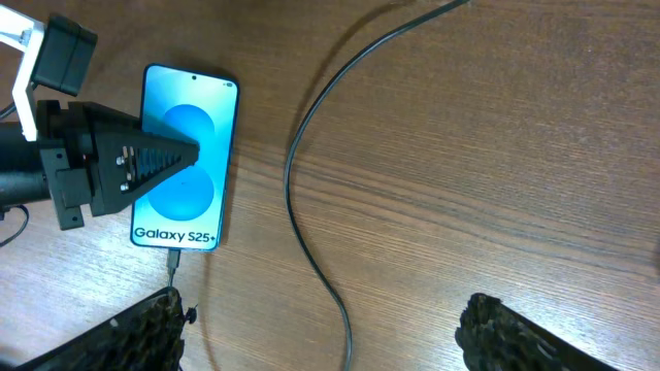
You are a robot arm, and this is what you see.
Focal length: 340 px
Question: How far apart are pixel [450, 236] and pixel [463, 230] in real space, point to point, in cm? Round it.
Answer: I get 1 centimeter.

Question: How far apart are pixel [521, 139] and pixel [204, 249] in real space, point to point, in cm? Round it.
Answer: I get 28 centimeters.

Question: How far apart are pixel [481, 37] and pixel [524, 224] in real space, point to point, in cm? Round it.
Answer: I get 14 centimeters.

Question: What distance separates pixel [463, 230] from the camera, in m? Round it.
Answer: The depth is 0.26 meters.

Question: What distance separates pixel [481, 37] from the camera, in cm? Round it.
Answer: That's 24 centimeters.

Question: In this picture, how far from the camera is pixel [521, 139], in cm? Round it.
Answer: Around 25 centimeters.

